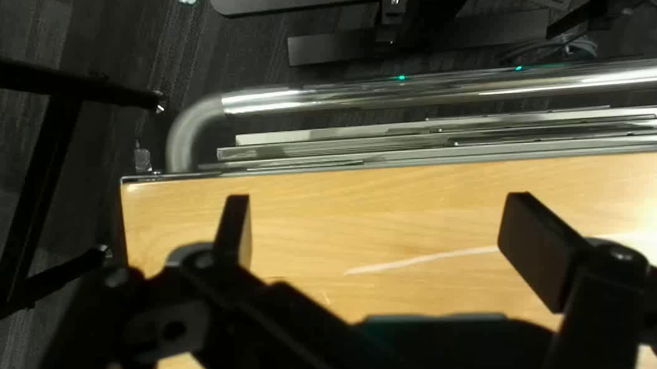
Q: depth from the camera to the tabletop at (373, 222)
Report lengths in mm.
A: 314 mm
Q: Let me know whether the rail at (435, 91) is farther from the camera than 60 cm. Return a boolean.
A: false
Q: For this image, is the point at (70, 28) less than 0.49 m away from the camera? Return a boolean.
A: false
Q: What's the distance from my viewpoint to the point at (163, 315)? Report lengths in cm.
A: 9.9 cm
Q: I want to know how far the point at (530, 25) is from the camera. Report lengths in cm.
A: 106.4 cm
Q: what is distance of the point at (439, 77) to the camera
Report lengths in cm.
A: 33.4 cm
